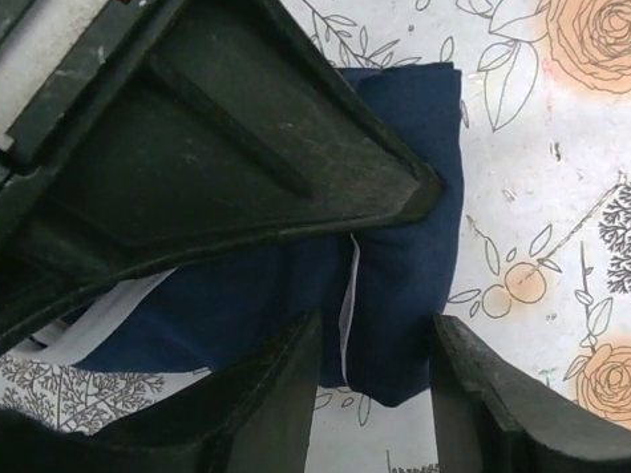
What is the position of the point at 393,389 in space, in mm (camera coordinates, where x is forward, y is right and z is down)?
(159, 23, 44)

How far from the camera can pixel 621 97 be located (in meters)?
0.154

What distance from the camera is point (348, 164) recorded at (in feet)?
0.445

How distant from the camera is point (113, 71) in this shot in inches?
3.95

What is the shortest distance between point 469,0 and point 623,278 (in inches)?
3.60

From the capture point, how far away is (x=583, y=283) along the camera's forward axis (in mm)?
159

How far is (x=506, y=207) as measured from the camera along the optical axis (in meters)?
0.162

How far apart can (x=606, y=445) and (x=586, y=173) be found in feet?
0.367

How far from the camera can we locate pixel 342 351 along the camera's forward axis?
0.164m

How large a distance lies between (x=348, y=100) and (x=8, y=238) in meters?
0.071

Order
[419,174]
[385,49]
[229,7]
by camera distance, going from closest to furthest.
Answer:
[229,7] → [419,174] → [385,49]

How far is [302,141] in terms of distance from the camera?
0.130 m

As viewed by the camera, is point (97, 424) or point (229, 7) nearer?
point (229, 7)

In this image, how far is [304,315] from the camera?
144 millimetres

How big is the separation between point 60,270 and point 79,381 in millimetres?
96

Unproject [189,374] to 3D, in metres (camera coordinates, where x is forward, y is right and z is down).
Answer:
(0.185, -0.039, 0.044)

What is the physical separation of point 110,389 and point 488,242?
5.08 inches

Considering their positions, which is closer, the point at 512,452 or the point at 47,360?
the point at 512,452

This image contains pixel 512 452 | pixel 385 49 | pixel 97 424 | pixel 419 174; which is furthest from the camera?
pixel 97 424

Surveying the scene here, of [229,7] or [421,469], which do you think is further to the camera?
[421,469]

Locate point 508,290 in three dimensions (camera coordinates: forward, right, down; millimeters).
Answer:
(164, 57, 16)

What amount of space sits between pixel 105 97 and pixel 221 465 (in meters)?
0.066

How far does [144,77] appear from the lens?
0.111 metres
